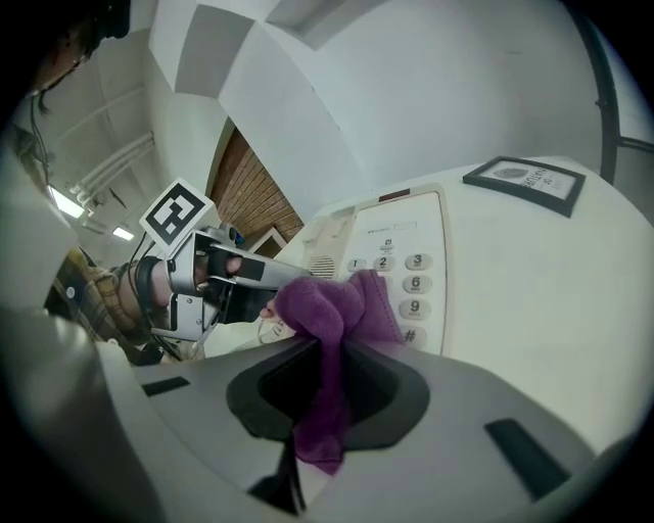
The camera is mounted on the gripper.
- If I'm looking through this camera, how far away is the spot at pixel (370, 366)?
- 2.7 in
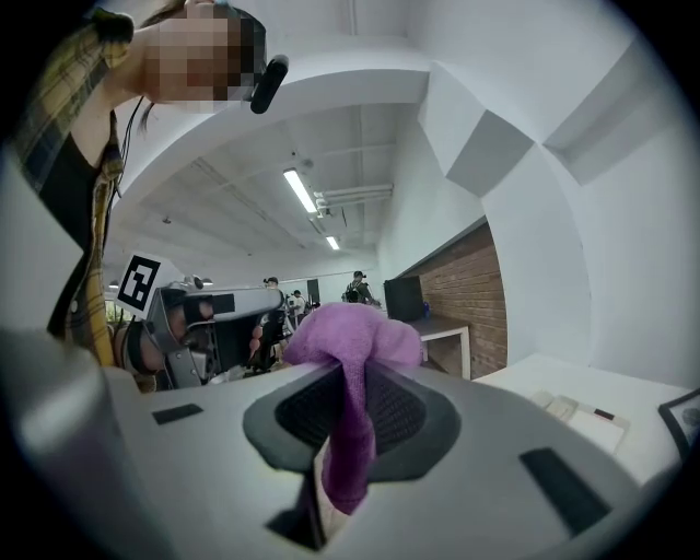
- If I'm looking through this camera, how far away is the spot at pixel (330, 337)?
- 4.0 in
